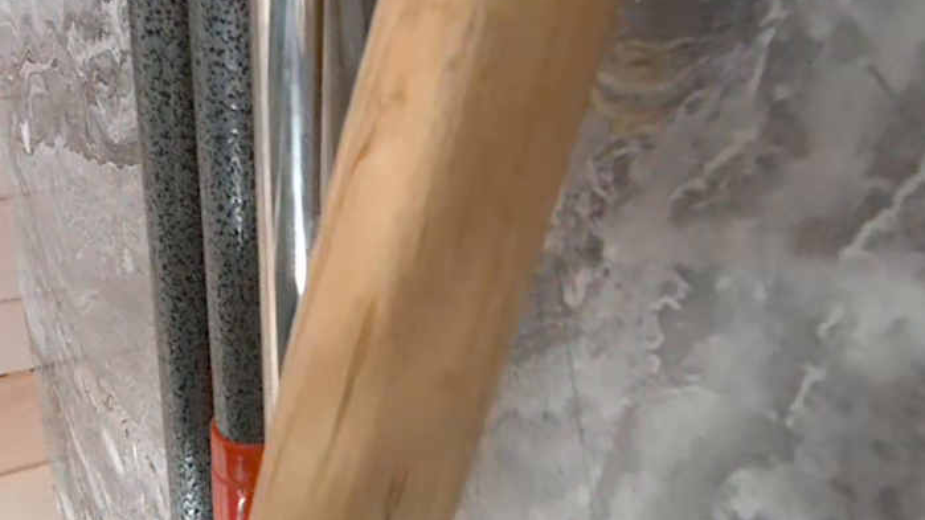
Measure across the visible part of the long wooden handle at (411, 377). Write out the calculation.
True span ≈ 2.4 cm
Edges: (291, 345), (489, 398)
Span in pixels = √((489 − 291)² + (398 − 345)²) = 205 px
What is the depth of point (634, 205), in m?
0.129
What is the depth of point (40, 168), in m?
0.483
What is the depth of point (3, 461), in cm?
64.7
